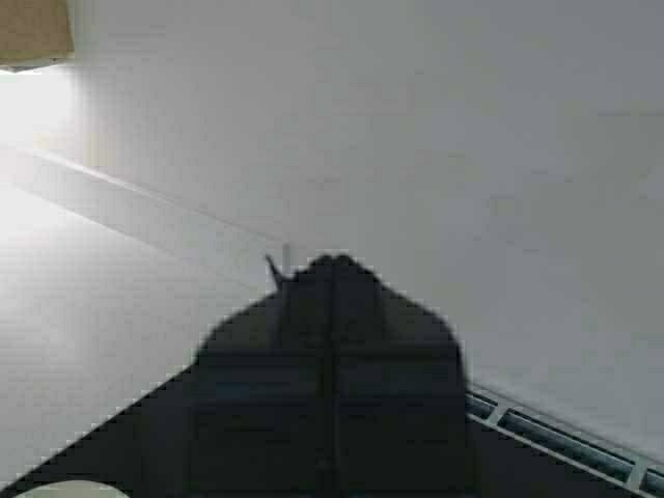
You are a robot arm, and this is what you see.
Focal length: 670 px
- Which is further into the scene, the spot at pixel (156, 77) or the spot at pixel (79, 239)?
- The spot at pixel (79, 239)
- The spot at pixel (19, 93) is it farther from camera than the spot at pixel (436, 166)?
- Yes
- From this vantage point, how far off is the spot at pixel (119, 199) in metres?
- 1.150 m
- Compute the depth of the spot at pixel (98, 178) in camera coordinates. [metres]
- 1.170 m
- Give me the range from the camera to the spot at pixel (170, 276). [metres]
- 1.047 m
